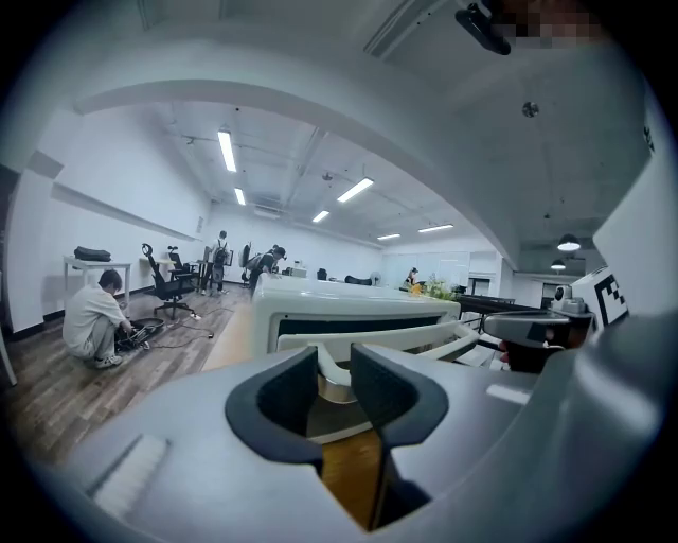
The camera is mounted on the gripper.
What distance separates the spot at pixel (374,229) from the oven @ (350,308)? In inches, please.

230.2 inches

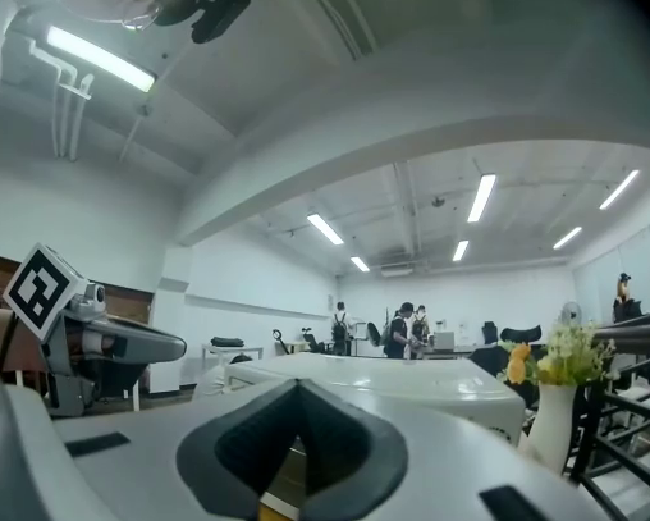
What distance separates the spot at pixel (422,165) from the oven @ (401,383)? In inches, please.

139.6 inches

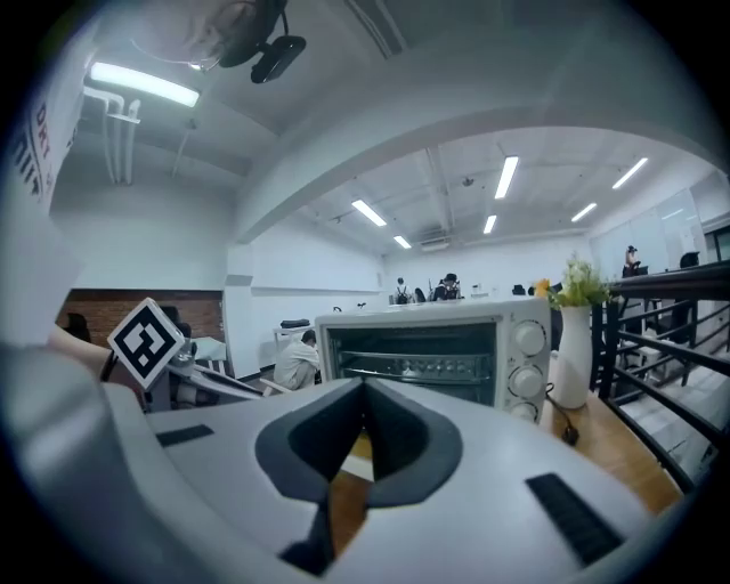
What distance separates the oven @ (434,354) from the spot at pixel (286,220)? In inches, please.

147.4 inches

